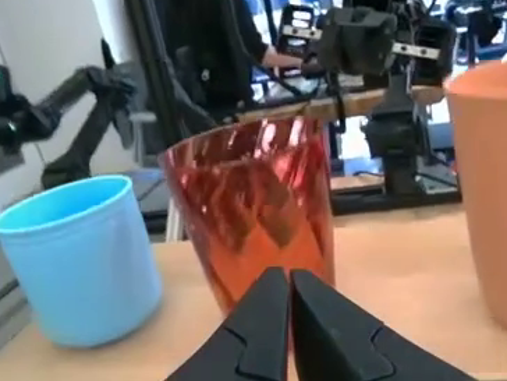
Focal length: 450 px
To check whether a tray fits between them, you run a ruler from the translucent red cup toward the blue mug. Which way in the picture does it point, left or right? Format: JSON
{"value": "left"}

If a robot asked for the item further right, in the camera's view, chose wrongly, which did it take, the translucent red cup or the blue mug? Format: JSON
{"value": "the blue mug"}

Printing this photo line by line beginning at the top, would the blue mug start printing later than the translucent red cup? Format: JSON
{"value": "yes"}

